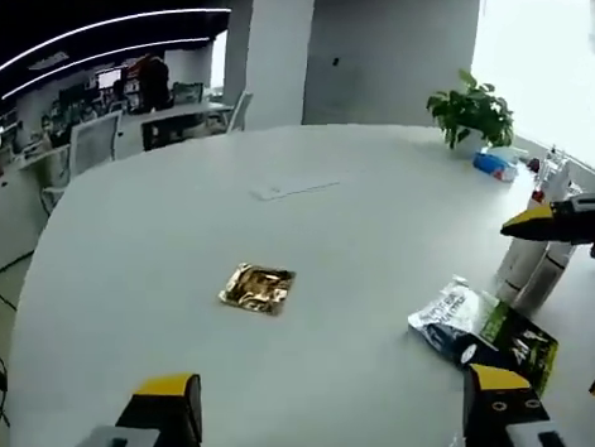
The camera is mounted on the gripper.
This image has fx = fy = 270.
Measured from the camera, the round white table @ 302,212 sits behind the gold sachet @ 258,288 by 14.3 cm.
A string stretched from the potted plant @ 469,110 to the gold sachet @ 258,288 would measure 97.8 cm.
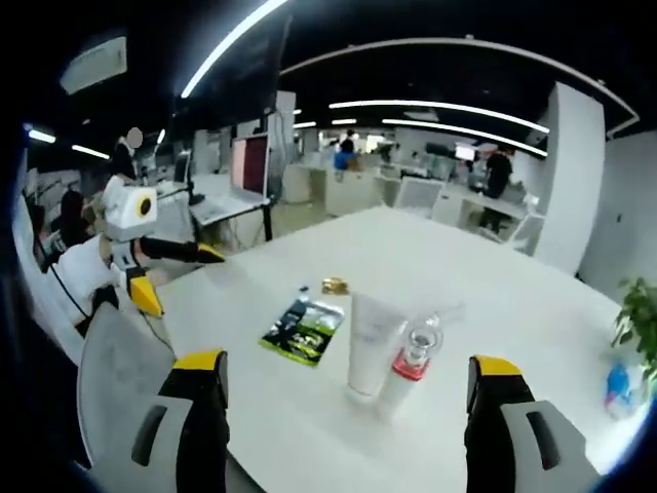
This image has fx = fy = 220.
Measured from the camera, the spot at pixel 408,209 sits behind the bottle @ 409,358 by 169.8 cm.
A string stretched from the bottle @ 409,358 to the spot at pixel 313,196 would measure 393.5 cm.
